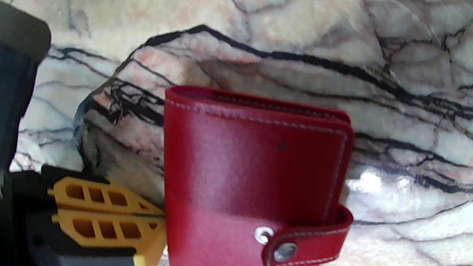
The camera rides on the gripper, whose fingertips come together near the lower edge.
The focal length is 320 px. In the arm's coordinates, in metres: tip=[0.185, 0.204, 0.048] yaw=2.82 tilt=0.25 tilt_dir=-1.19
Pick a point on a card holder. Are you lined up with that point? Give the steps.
Card holder: at (255, 182)
Where the gripper would land: (286, 222)
Gap right in the image ≈ -0.012 m
Gap up in the image ≈ 0.014 m
Image right, in the arm's axes = (cos(yaw), sin(yaw)) = (cos(2.82), sin(2.82)) = (-0.949, 0.316)
Image up, in the arm's axes = (-sin(yaw), cos(yaw)) = (-0.316, -0.949)
Move = gap right · image right + gap up · image up = -0.012 · (-0.949, 0.316) + 0.014 · (-0.316, -0.949) = (0.007, -0.017) m
Goal = tip + move = (0.185, 0.204) + (0.007, -0.017) = (0.192, 0.187) m
Length of the move = √(0.007² + (-0.017)²) = 0.018 m
Lined up (within 0.02 m)? 0.018 < 0.02, so yes
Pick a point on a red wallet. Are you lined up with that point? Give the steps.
Red wallet: at (267, 99)
Where the gripper would land: (286, 222)
Gap right in the image ≈ -0.010 m
Gap up in the image ≈ 0.041 m
Image right, in the arm's axes = (cos(yaw), sin(yaw)) = (cos(2.82), sin(2.82)) = (-0.949, 0.316)
Image up, in the arm's axes = (-sin(yaw), cos(yaw)) = (-0.316, -0.949)
Move = gap right · image right + gap up · image up = -0.010 · (-0.949, 0.316) + 0.041 · (-0.316, -0.949) = (-0.003, -0.042) m
Goal = tip + move = (0.185, 0.204) + (-0.003, -0.042) = (0.182, 0.162) m
Length of the move = √((-0.003)² + (-0.042)²) = 0.042 m
Lined up (within 0.02 m)? 0.042 ≥ 0.02, so no
